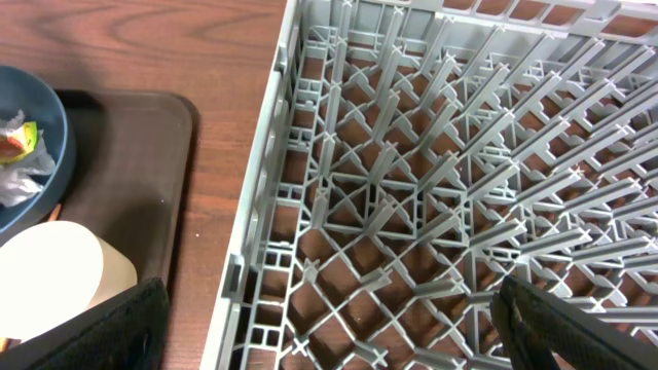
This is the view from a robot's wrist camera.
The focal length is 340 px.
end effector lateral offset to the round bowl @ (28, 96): 0.306 metres left
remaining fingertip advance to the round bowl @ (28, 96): 0.270 metres
